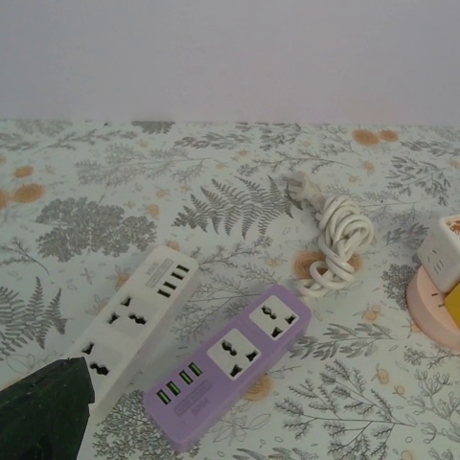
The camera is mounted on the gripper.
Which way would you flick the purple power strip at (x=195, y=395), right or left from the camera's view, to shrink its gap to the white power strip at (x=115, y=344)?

left

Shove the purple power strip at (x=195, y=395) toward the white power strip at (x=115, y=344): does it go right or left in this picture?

left

